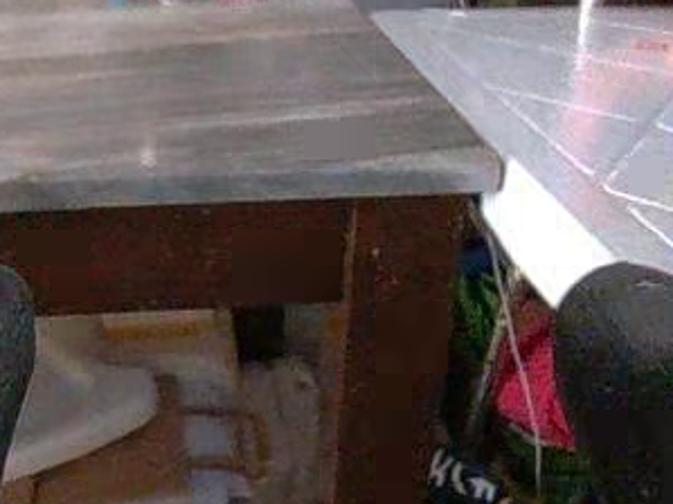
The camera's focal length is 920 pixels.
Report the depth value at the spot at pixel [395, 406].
0.506 metres from the camera.

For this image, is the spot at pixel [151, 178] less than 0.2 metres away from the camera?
no

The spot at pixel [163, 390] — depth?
0.932 metres.

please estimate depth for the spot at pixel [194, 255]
0.441 metres.

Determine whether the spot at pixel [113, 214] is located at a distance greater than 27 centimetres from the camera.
yes

